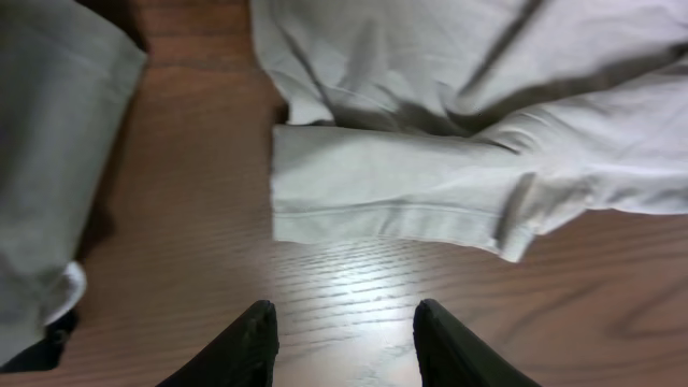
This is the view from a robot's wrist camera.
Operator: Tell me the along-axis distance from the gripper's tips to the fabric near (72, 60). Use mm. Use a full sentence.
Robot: Ignoring sideways offset, the fabric near (72, 60) is ahead of the fingertips along the approach axis by 87 mm.
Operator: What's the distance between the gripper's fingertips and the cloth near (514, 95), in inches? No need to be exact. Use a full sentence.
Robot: Distance from the claw tips to the cloth near (514, 95) is estimated at 7 in.
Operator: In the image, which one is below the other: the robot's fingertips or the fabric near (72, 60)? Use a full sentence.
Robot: The robot's fingertips appear below the fabric near (72, 60) in the image.
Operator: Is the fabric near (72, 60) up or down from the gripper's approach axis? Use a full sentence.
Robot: In the gripper frame, the vertical direction toward the fabric near (72, 60) is up.
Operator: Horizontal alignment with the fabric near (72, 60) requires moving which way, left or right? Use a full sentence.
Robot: The fabric near (72, 60) lies to the gripper's left.
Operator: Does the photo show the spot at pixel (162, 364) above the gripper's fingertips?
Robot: No.
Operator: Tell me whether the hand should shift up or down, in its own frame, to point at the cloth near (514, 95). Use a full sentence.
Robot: In the gripper's own frame, pointing straight at the cloth near (514, 95) requires the gripper to move up.
